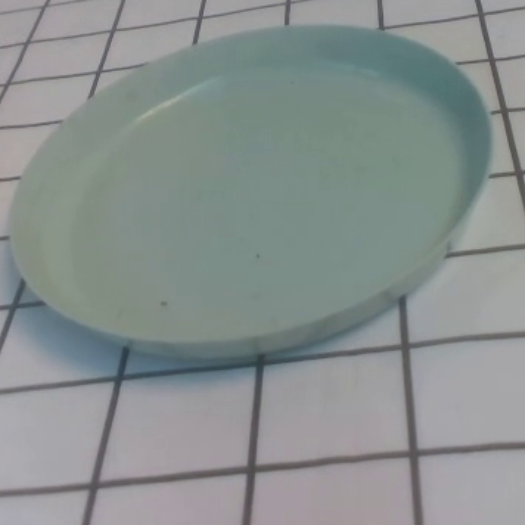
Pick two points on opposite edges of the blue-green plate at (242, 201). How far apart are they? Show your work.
True size ~ 19.6 cm
Edges: (14, 257), (490, 130)
Apparent size = sqrt((490 - 14)**2 + (257 - 130)**2) = 493 px
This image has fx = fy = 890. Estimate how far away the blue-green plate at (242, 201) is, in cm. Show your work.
Depth = focal length * true size / apparent size = 890 * 19.6 / 493 = 35.4 cm
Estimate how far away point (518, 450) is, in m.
0.274
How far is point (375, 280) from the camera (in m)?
0.331
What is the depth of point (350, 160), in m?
0.388
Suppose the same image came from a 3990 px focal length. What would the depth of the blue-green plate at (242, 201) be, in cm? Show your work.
Depth = focal length * true size / apparent size = 3990 * 19.6 / 493 = 158.6 cm
